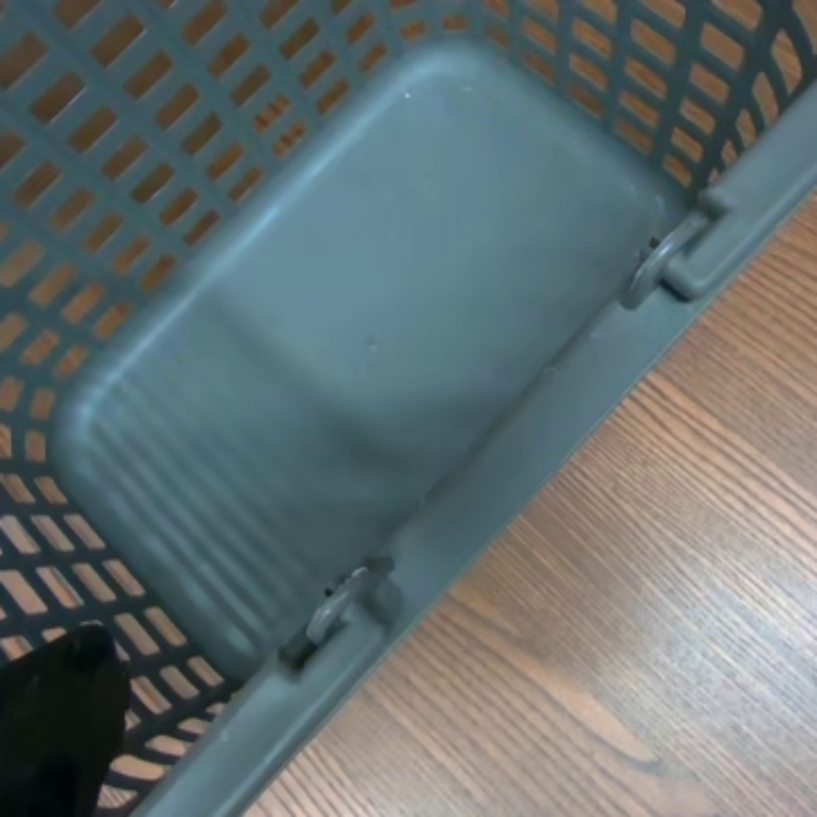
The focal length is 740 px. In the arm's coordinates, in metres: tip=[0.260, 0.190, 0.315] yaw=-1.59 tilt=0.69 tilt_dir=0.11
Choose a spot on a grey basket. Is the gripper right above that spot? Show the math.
Grey basket: pixel (237, 271)
Going straight down, the gripper lands at: (548, 606)
Offset right in the picture ≈ -0.187 m
Offset up in the picture ≈ 0.195 m
Picture right, in the arm's axes = (cos(yaw), sin(yaw)) = (cos(-1.59), sin(-1.59)) = (-0.019, -1.000)
Picture up, in the arm's axes = (-sin(yaw), cos(yaw)) = (1.000, -0.019)
Move = offset right · picture right + offset up · picture up = -0.187 · (-0.019, -1.000) + 0.195 · (1.000, -0.019) = (0.199, 0.183) m
Goal = tip + move = (0.260, 0.190) + (0.199, 0.183) = (0.459, 0.373) m
Distance to move = √(0.199² + 0.183²) = 0.270 m
Lined up (within 0.02 m)? 0.270 ≥ 0.02, so no
